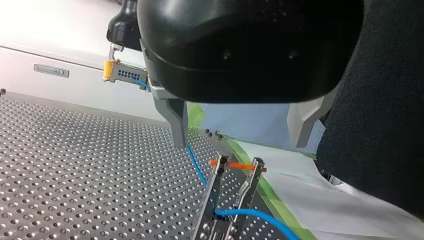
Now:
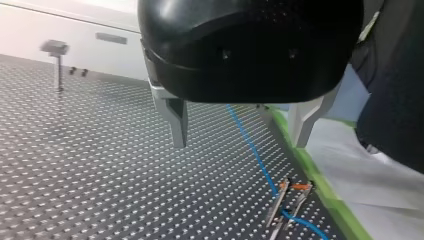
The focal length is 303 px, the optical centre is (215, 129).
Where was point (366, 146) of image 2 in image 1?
[328, 178]
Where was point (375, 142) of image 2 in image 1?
[336, 170]
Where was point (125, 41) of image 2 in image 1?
[67, 74]
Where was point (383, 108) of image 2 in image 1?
[341, 135]
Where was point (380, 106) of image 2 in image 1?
[338, 134]
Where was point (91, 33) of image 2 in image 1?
[28, 64]
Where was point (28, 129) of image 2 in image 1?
out of view
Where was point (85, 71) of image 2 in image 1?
[4, 91]
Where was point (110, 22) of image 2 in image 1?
[51, 53]
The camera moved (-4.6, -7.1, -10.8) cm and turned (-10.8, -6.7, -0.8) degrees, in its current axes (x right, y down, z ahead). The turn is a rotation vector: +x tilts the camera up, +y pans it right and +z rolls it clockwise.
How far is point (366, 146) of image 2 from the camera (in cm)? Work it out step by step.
Same point in image 1: (328, 178)
Lens distortion: small
Corrected for the turn = (328, 178) rotated by (10.8, 6.7, 0.8) degrees = (368, 123)
Parallax in y = 123 - 146 = -23 px
Pixels from centre = 123 - 129 = -6 px
Depth = (focal length × move down - pixels from centre × move ahead) / parallax = (303 × (-7.1) - (-6) × (-10.8)) / (-23) = (-2151.3 - 64.8) / (-23) = -2216.1 / (-23) = 96.4 cm
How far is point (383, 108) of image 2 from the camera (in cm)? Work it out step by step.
Same point in image 1: (341, 135)
Lens distortion: small
Corrected for the turn = (341, 135) rotated by (10.8, 6.7, 0.8) degrees = (387, 78)
Parallax in y = 78 - 108 = -30 px
Pixels from centre = 78 - 129 = -51 px
Depth = (focal length × move down - pixels from centre × move ahead) / parallax = (303 × (-7.1) - (-51) × (-10.8)) / (-30) = (-2151.3 - 550.8) / (-30) = -2702.1 / (-30) = 90.1 cm
